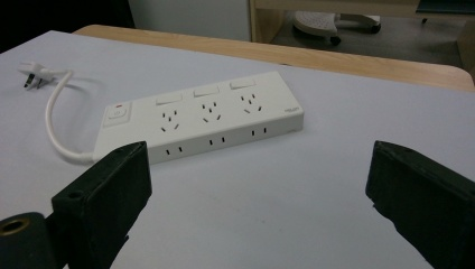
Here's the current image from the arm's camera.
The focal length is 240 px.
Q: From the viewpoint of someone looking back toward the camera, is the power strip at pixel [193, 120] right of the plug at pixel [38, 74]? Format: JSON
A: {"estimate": "no"}
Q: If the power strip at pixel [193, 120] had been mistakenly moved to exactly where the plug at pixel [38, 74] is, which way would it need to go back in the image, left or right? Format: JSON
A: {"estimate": "right"}
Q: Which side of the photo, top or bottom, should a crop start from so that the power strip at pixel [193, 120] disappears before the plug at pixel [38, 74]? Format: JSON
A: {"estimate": "bottom"}
